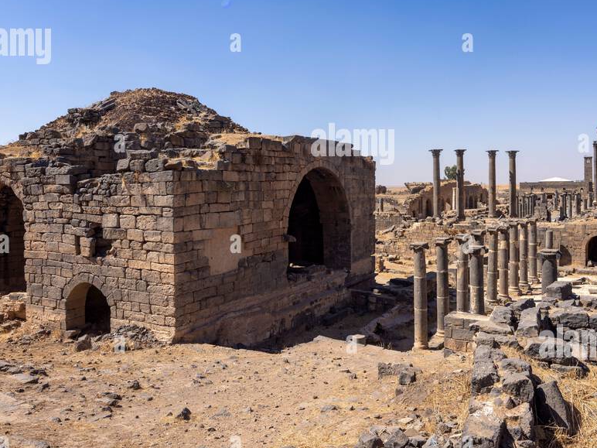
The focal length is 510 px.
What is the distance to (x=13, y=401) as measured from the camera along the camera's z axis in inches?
312

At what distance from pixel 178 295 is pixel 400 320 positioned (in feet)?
23.8

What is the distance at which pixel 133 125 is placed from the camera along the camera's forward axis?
19.0 m

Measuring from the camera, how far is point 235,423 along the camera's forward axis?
24.2 feet

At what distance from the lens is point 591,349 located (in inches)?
280

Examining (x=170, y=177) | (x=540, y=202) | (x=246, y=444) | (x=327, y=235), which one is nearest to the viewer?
(x=246, y=444)

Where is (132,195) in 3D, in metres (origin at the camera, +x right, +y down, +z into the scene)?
(-3.50, -0.65, 11.31)

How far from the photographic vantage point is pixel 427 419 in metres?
5.67

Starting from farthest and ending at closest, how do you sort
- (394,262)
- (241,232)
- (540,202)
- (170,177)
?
(540,202)
(394,262)
(241,232)
(170,177)

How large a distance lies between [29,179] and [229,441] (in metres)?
9.21

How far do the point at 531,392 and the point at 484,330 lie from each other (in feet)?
11.1

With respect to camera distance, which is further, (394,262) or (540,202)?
(540,202)

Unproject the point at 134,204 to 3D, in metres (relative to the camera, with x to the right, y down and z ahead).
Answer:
(-3.47, -0.45, 11.31)

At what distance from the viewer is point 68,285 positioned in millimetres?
12637

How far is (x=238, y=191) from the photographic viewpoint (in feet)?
41.2

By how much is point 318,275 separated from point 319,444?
10298mm

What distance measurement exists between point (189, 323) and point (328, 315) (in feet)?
18.8

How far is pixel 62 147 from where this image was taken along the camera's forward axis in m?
12.8

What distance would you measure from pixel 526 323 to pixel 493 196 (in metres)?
25.4

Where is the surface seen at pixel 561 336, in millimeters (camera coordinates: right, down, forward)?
(3933, 1682, 7382)

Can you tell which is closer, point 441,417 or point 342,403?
point 441,417

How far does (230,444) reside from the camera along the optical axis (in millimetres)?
6681

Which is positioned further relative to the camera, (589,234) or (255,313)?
(589,234)
